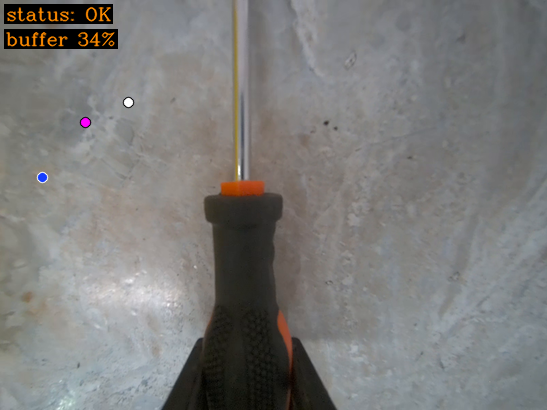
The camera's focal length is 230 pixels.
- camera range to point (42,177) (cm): 7.7
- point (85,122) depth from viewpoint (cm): 7.6
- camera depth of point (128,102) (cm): 7.7
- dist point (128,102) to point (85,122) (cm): 1.7
